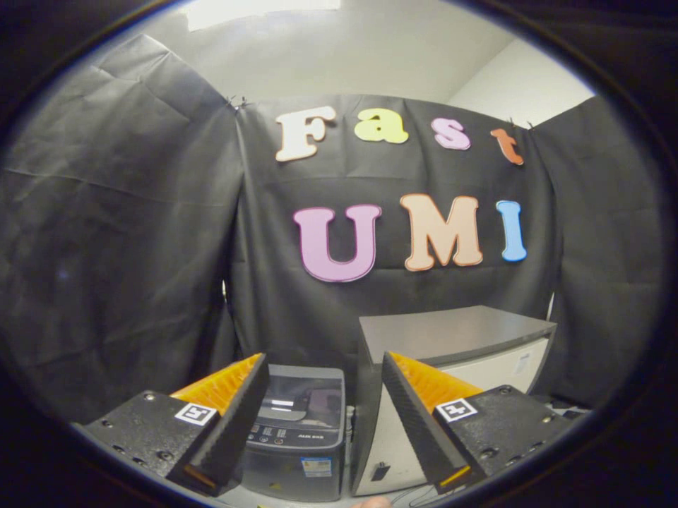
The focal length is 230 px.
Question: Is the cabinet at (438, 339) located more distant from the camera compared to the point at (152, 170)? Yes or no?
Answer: No

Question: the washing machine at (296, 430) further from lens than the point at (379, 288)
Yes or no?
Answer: No

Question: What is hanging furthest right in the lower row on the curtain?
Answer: A blue letter I

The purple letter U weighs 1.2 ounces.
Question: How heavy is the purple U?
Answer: The purple U weighs 1.2 ounces.

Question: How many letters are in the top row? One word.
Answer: Four

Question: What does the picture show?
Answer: A fisheye view past two gripper jaws shows a dark machine and a grey and white cabinet in front of black curtains with colourful letters on them.

